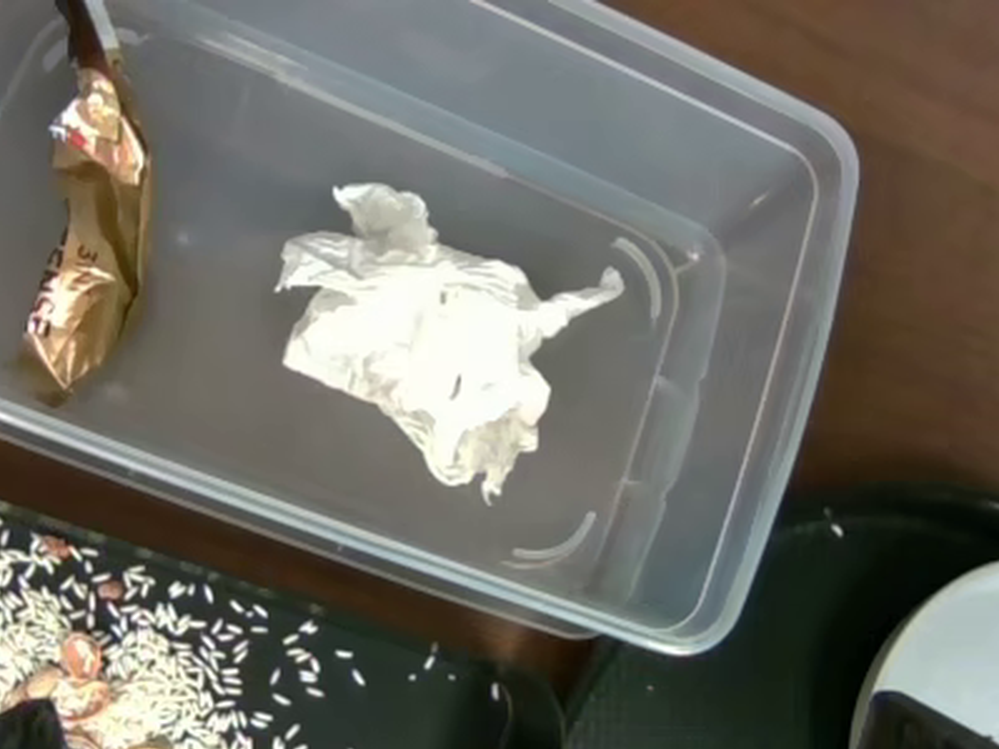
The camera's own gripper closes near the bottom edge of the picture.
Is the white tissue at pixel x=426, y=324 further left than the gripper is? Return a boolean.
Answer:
True
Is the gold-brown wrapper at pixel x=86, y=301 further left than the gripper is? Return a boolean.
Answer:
True
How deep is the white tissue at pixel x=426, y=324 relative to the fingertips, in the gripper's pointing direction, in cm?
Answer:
21.7 centimetres
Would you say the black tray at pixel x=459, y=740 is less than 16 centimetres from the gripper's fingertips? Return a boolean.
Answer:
False
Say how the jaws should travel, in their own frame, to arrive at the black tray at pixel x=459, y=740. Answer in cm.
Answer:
0.4 centimetres to the left / 17.5 centimetres down / 17.2 centimetres forward
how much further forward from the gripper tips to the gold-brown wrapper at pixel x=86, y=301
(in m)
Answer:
0.213 metres
